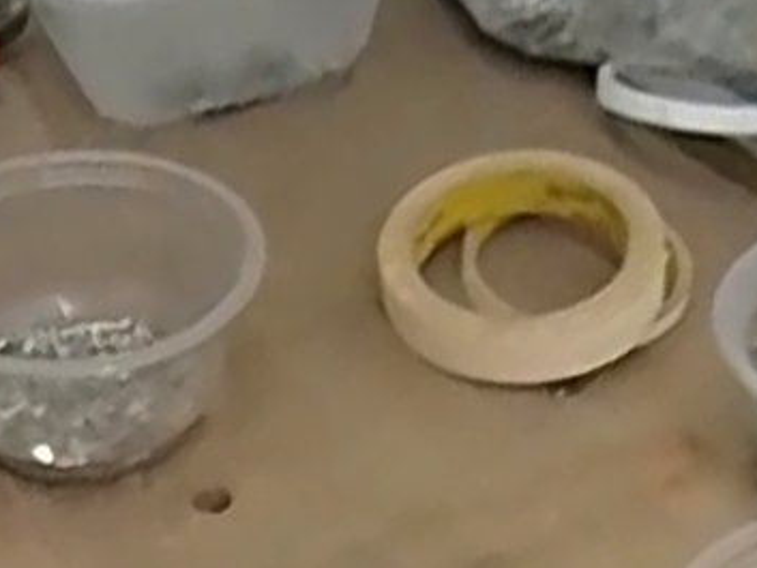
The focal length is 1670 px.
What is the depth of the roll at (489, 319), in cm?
59.2
